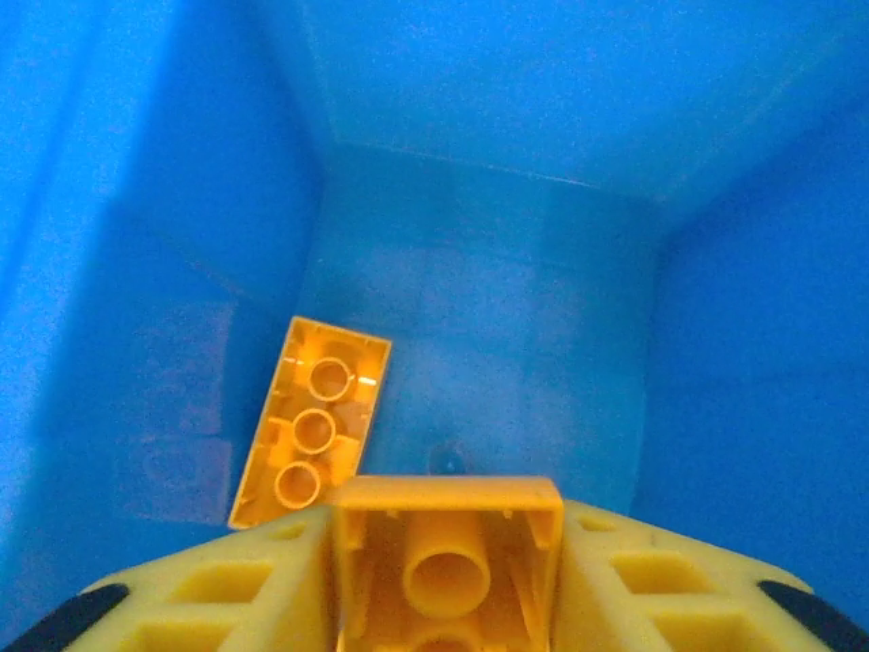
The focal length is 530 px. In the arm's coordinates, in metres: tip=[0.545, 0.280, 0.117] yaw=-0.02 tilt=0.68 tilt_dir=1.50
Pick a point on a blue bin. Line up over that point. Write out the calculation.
Blue bin: at (592, 209)
Going straight down, the gripper lands at: (442, 527)
Error right in the picture ≈ 0.062 m
Error up in the picture ≈ 0.101 m
Picture right, in the arm's axes = (cos(yaw), sin(yaw)) = (cos(-0.02), sin(-0.02)) = (1.000, -0.020)
Picture up, in the arm's axes = (-sin(yaw), cos(yaw)) = (0.020, 1.000)
Move = error right × picture right + error up × picture up = 0.062 × (1.000, -0.020) + 0.101 × (0.020, 1.000) = (0.064, 0.100) m
New position = tip + move = (0.545, 0.280) + (0.064, 0.100) = (0.609, 0.380) m
Distance to move = √(0.064² + 0.100²) = 0.119 m
Lined up to begin with (within 0.02 m)? 0.119 ≥ 0.02, so no
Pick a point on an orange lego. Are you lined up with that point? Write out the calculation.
Orange lego: at (315, 421)
Going straight down, the gripper lands at: (442, 527)
Error right in the picture ≈ -0.034 m
Error up in the picture ≈ 0.023 m
Picture right, in the arm's axes = (cos(yaw), sin(yaw)) = (cos(-0.02), sin(-0.02)) = (1.000, -0.020)
Picture up, in the arm's axes = (-sin(yaw), cos(yaw)) = (0.020, 1.000)
Move = error right × picture right + error up × picture up = -0.034 × (1.000, -0.020) + 0.023 × (0.020, 1.000) = (-0.034, 0.024) m
New position = tip + move = (0.545, 0.280) + (-0.034, 0.024) = (0.511, 0.304) m
Distance to move = √((-0.034)² + 0.024²) = 0.042 m
Lined up (within 0.02 m)? 0.042 ≥ 0.02, so no
